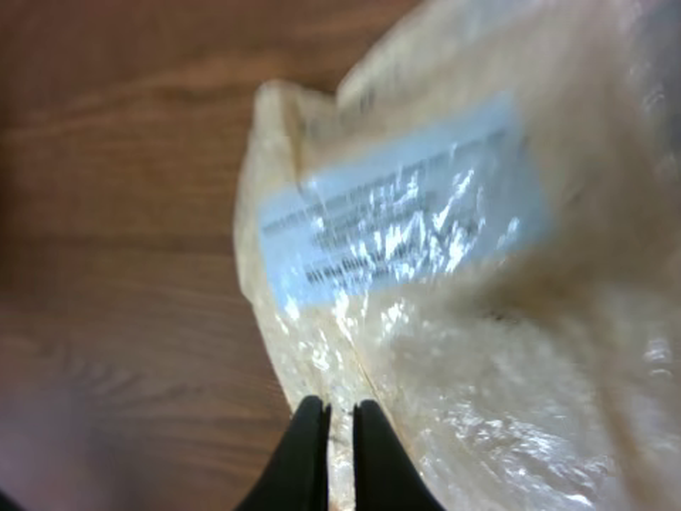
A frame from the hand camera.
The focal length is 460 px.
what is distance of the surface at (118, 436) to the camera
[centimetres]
It's about 33.6 cm away.

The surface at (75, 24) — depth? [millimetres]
Looks like 222 mm.

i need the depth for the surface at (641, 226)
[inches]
Estimated at 4.2 in.

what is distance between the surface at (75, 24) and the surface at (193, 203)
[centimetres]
Estimated: 10.7 cm.

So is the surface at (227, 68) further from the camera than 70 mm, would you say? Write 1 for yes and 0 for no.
1

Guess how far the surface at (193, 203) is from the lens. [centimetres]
Estimated at 21.0 cm.

